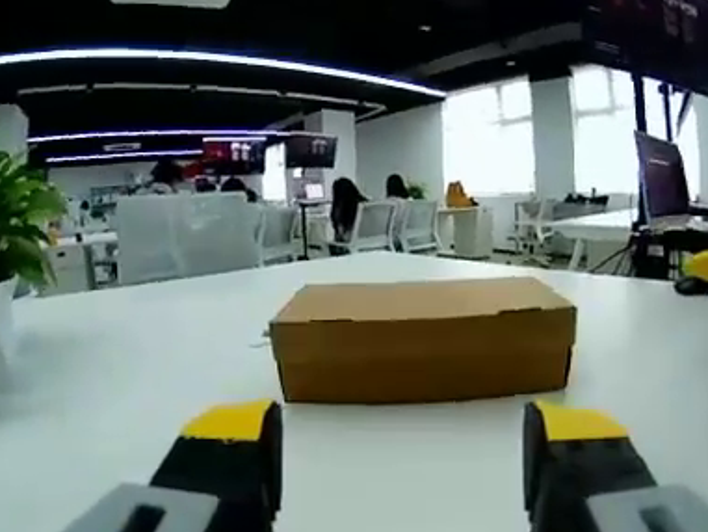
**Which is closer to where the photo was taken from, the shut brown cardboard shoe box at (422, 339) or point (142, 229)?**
the shut brown cardboard shoe box at (422, 339)

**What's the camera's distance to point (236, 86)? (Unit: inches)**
192.7 in

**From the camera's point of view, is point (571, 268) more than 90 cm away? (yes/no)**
yes

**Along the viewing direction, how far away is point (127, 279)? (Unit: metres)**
1.001 m

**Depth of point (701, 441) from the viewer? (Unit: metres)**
0.205 m

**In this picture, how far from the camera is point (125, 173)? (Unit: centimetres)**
509.0 cm

